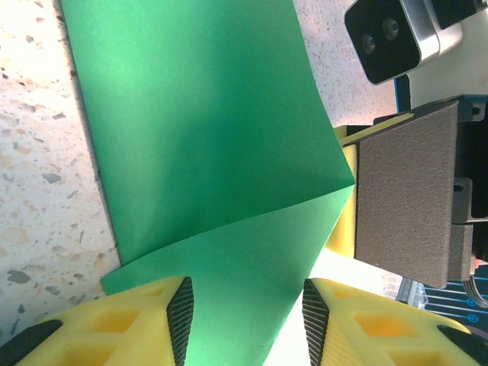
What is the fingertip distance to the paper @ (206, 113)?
The fingertips are 6.7 cm from the paper @ (206, 113).
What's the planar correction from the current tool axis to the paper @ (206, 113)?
The alignment correction needed for the paper @ (206, 113) in gripper coordinates is 1.7 cm left and 4.4 cm up.
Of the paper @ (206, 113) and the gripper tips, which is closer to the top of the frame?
The paper @ (206, 113) is closer to the top edge than the gripper tips.
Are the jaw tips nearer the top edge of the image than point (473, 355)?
Yes.
